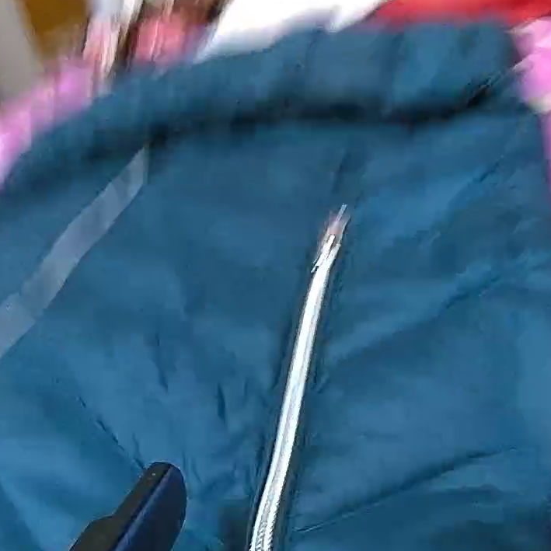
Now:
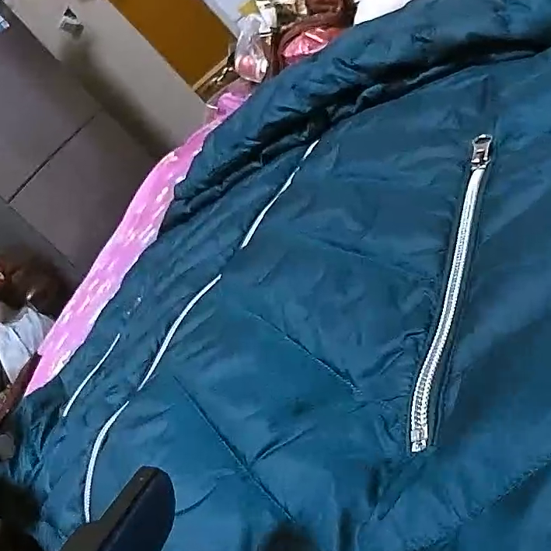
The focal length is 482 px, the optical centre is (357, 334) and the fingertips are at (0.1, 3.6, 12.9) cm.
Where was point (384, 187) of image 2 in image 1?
[219, 251]
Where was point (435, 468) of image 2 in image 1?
out of view
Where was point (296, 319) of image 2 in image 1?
[109, 403]
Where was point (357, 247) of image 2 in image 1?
[184, 323]
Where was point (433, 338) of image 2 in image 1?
[267, 474]
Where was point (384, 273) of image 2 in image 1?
[212, 368]
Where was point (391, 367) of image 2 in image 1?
[219, 496]
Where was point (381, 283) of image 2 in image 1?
[208, 382]
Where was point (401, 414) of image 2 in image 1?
out of view
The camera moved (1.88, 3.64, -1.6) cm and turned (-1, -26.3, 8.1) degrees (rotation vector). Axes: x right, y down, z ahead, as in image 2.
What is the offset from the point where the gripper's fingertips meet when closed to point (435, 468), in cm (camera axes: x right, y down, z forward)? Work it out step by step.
Same point in image 1: out of view, so can't triangulate
Depth by eye ≈ 11.4 cm
Right of the camera = (x - centre x) × depth / focal length = (435 - 357) × 11.4 / 482 = 1.8 cm
Down from the camera = (y - centre y) × depth / focal length = (468 - 334) × 11.4 / 482 = 3.2 cm
Offset = (right, down, depth) - fingertips = (1.8, 3.2, 11.4) - (0.1, 3.6, 12.9) = (1.7, -0.4, -1.5) cm
Between the fingers? yes
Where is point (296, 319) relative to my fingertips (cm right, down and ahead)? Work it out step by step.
Same point in image 1: (109, 403)
Lens distortion: too large to triangulate
Depth by eye ≈ 20.4 cm
Right of the camera = (x - centre x) × depth / focal length = (296 - 357) × 20.4 / 482 = -2.6 cm
Down from the camera = (y - centre y) × depth / focal length = (319 - 334) × 20.4 / 482 = -0.6 cm
Offset = (right, down, depth) - fingertips = (-2.6, -0.6, 20.4) - (0.1, 3.6, 12.9) = (-2.7, -4.2, 7.5) cm
Between the fingers? no
